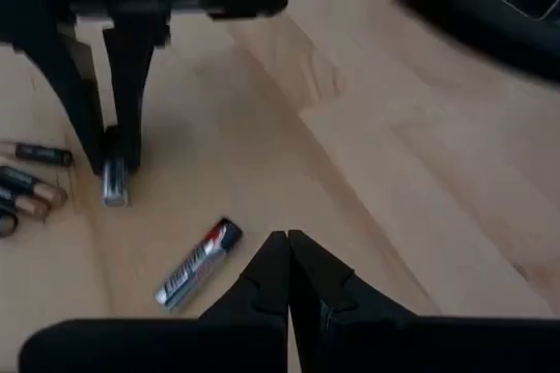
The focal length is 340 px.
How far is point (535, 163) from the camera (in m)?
0.192
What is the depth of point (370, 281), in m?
0.158
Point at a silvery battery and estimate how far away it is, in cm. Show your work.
Pixel: (210, 252)
Edge pixels: (162, 304), (235, 224)
Span in the image = sqrt((235 - 162)^2 + (304 - 224)^2) = 108 px
Actual span ≈ 4.9 cm
Depth = focal length * actual span / span in the image = 340 * 4.9 / 108 = 15.4 cm
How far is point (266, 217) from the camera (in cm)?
17.7
